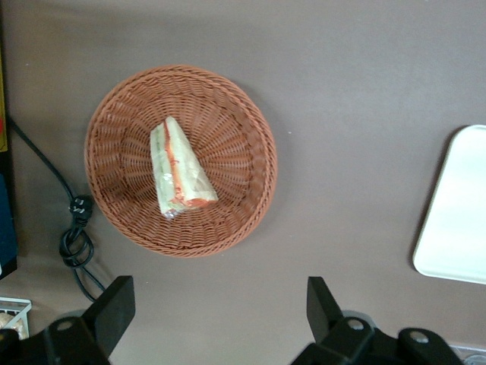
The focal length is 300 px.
Determine the physical width of the basket located at (226,129).
Answer: approximately 28.9 cm
